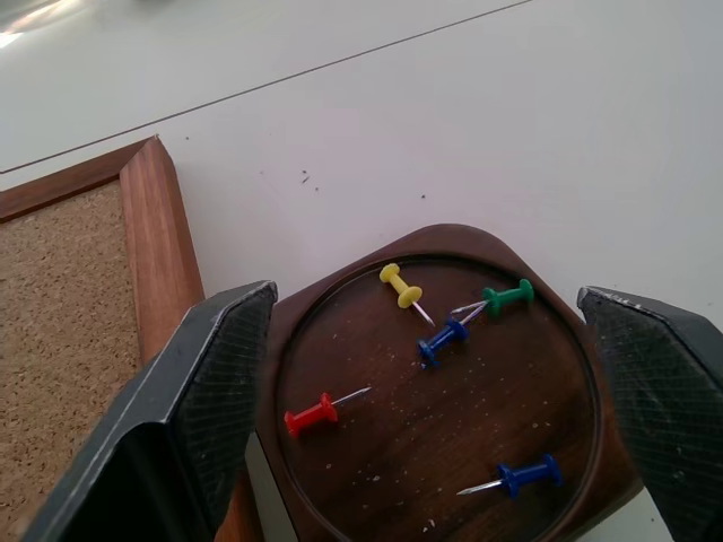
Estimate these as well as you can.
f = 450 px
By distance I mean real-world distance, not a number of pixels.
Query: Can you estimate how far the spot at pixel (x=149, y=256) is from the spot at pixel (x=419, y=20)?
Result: ~8.0 inches.
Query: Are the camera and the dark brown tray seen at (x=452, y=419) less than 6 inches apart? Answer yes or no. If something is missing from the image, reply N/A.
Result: Yes.
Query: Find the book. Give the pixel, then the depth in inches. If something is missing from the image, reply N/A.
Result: N/A
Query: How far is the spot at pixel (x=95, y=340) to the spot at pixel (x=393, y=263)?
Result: ~3.9 inches.
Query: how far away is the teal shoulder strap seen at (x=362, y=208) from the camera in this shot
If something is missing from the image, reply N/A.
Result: N/A
